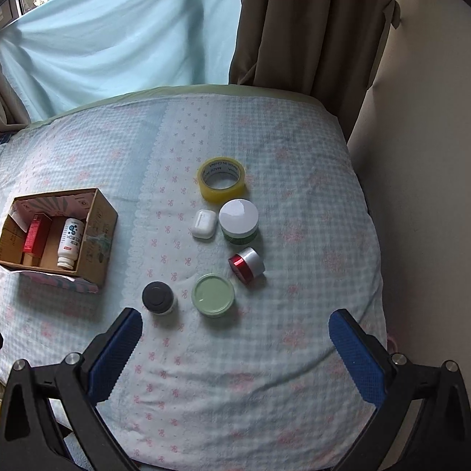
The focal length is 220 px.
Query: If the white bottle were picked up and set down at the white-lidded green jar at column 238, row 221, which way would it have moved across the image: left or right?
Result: right
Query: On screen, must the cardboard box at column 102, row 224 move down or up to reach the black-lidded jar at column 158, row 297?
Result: down
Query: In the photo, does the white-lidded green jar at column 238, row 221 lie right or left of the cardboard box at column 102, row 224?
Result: right
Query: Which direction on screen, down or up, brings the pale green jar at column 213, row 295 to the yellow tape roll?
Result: up
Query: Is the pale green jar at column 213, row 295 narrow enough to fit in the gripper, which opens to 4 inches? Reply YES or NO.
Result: YES
